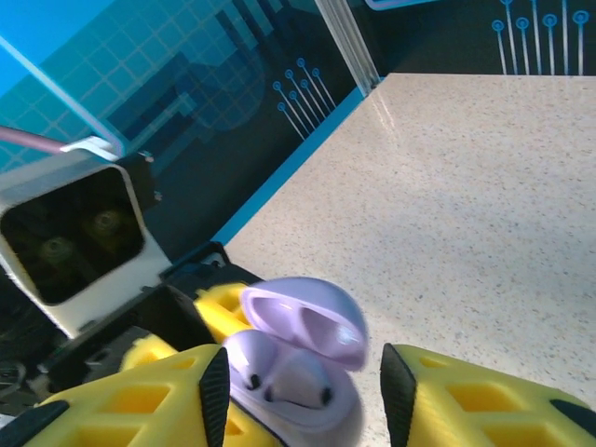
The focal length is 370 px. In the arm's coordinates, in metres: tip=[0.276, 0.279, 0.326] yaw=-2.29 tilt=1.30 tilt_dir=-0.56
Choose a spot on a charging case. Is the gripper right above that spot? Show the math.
Charging case: pixel (313, 321)
Where the gripper would land: (322, 377)
Gap right in the picture ≈ 0.000 m
Gap up in the picture ≈ 0.016 m
Picture right, in the arm's axes = (cos(yaw), sin(yaw)) = (cos(-2.29), sin(-2.29)) = (-0.659, -0.752)
Picture up, in the arm's axes = (-sin(yaw), cos(yaw)) = (0.752, -0.659)
Move = gap right × picture right + gap up × picture up = 0.000 × (-0.659, -0.752) + 0.016 × (0.752, -0.659) = (0.012, -0.011) m
New position = tip + move = (0.276, 0.279) + (0.012, -0.011) = (0.288, 0.268) m
Length of the move = √(0.012² + (-0.011)²) = 0.016 m
Lined up (within 0.02 m)? 0.016 < 0.02, so yes
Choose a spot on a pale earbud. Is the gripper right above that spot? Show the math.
Pale earbud: pixel (251, 348)
Where the gripper would land: (322, 377)
Gap right in the picture ≈ -0.016 m
Gap up in the picture ≈ 0.008 m
Picture right, in the arm's axes = (cos(yaw), sin(yaw)) = (cos(-2.29), sin(-2.29)) = (-0.659, -0.752)
Picture up, in the arm's axes = (-sin(yaw), cos(yaw)) = (0.752, -0.659)
Move = gap right × picture right + gap up × picture up = -0.016 × (-0.659, -0.752) + 0.008 × (0.752, -0.659) = (0.017, 0.007) m
New position = tip + move = (0.276, 0.279) + (0.017, 0.007) = (0.293, 0.286) m
Length of the move = √(0.017² + 0.007²) = 0.018 m
Lined up (within 0.02 m)? 0.018 < 0.02, so yes
